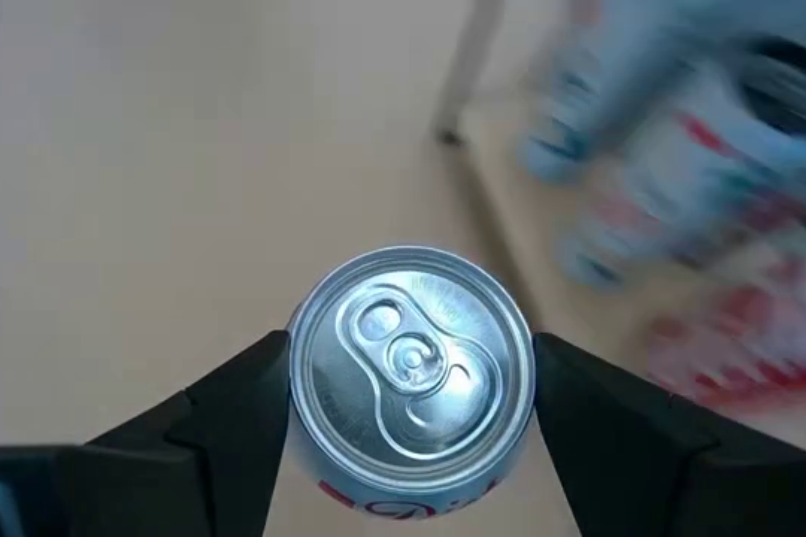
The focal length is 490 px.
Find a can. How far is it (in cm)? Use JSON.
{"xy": [724, 158], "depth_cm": 21.0}
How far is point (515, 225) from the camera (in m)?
0.334
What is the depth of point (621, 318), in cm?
30.7
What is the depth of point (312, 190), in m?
0.387
